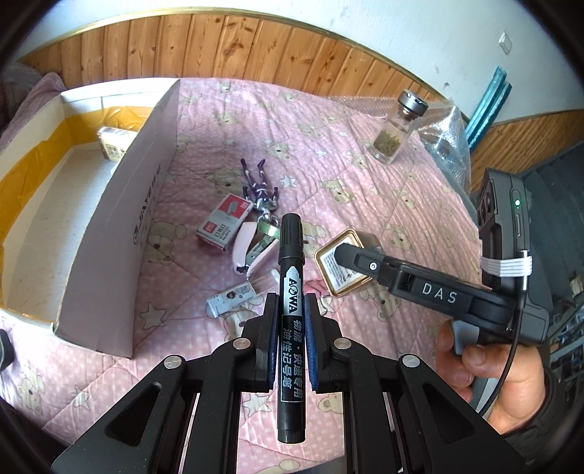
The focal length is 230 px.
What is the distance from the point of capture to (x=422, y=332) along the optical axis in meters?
0.257

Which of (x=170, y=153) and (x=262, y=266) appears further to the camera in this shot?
(x=170, y=153)

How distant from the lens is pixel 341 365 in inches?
2.81

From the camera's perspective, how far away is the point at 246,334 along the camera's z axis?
0.291ft

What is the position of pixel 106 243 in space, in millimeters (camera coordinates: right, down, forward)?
(-118, 1, 111)

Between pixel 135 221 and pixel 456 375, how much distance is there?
29.0 cm

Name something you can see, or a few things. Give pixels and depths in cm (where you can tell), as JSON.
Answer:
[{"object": "wooden wall panel", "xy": [222, 48]}, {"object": "black marker pen", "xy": [289, 291], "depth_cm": 11.6}, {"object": "pink stapler", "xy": [252, 250], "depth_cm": 23.0}, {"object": "open cardboard box", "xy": [120, 204], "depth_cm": 12.8}, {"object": "small carton", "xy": [115, 144], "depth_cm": 21.9}, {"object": "small white packet", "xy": [231, 297], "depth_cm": 20.5}]

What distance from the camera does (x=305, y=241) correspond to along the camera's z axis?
0.281 metres

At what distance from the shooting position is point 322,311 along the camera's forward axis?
0.778 ft

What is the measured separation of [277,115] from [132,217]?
0.410m

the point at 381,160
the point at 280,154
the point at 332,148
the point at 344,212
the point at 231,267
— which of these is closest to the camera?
the point at 231,267

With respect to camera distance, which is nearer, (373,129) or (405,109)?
(405,109)

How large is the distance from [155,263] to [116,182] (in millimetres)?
112

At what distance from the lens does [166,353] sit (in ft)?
0.537

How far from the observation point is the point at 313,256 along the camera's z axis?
0.896 ft

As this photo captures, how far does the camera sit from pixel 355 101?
2.045 feet

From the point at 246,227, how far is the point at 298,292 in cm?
14.0

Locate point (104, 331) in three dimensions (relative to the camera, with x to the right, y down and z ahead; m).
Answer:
(-0.123, 0.060, 0.103)
